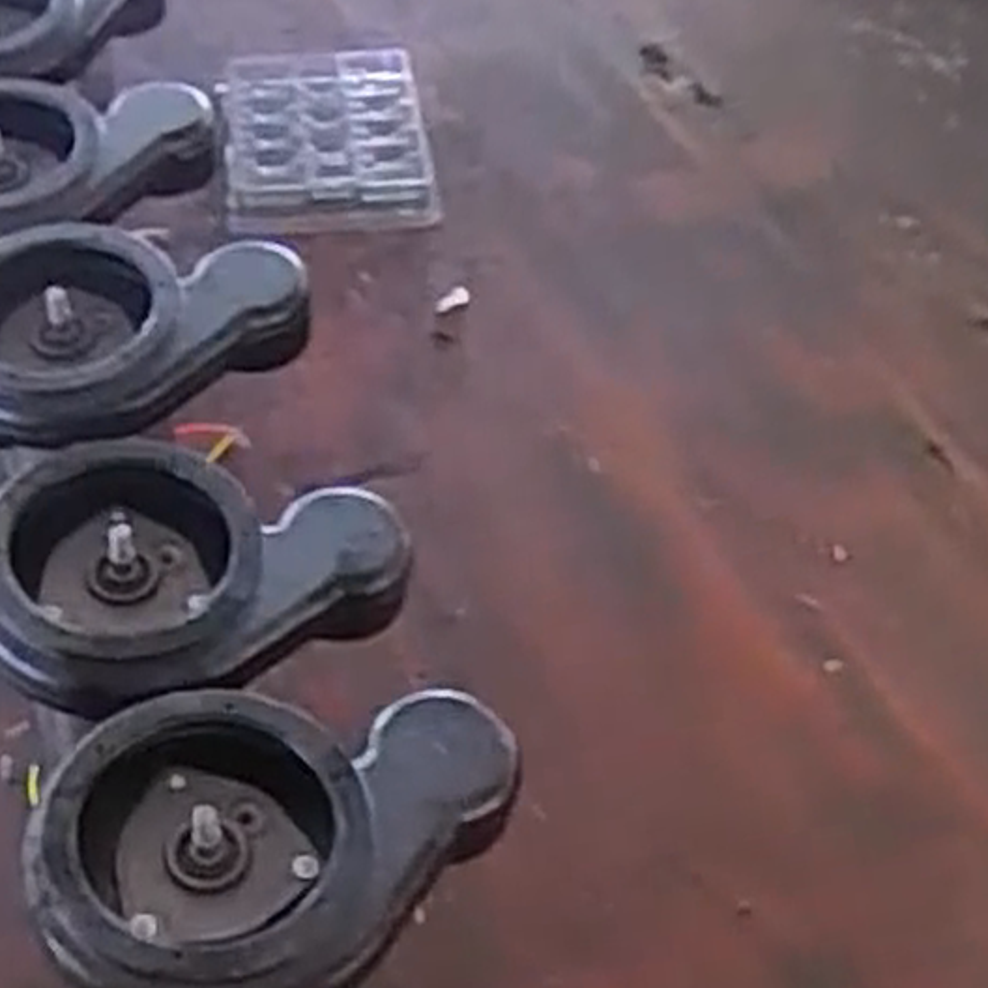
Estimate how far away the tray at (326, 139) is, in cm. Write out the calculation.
Opposite edges: (222, 144), (431, 144)
Real size ~ 14.2 cm
Size in the image = 431 - 222 = 209 px
Focal length ~ 1460 px
Depth = focal length * real size / size in the image = 1460 * 14.2 / 209 = 99.2 cm
